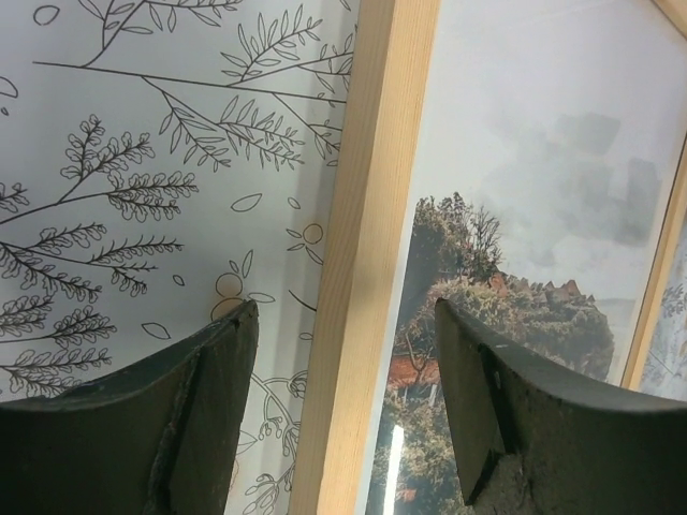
Compared with the surface at <599, 266>, is the surface at <485, 91> closer to the camera?
yes
hey which is further back, the surface at <332, 26> or the surface at <654, 294>
the surface at <654, 294>
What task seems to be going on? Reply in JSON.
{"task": "gripping or handling a picture frame", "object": "light wooden frame with a landscape picture"}
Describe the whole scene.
A light wooden frame with a picture of trees and reddish ground under a pale sky lies on a white surface printed with black outlines of branches and leaves. Two dark gripper fingers reach in from the bottom, on either side of one of the frame's wooden edges. Light reflects off the picture's glossy surface.
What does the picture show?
A dark two-fingered gripper is over a light wooden frame holding a landscape picture, which lies on a white surface patterned with black leafy branches.
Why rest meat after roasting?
Resting helps the meat keep more of its juices when it is cut.
the depth at the surface at <641, 317>?
around 353 mm
Would you say the surface at <79, 19> is behind the rail at <370, 215>, depth-wise, from the camera's view?
no
